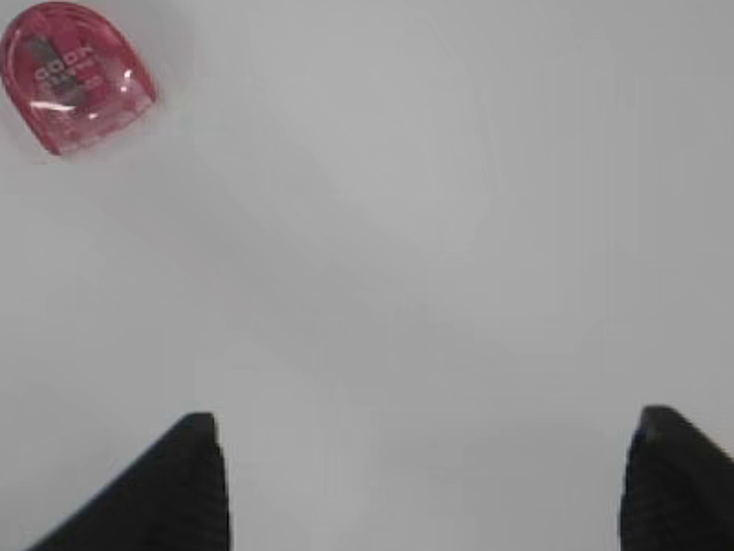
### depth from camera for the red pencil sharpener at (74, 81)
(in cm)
The camera is 27.0 centimetres from the red pencil sharpener at (74, 81).

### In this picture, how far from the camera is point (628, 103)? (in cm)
Maybe 32.3 centimetres.

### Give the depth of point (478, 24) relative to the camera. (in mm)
309 millimetres from the camera.

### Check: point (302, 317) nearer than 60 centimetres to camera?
yes

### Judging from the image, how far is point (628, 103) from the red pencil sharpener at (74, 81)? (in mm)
Around 189 millimetres, point to point.

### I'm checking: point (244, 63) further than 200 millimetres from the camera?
yes

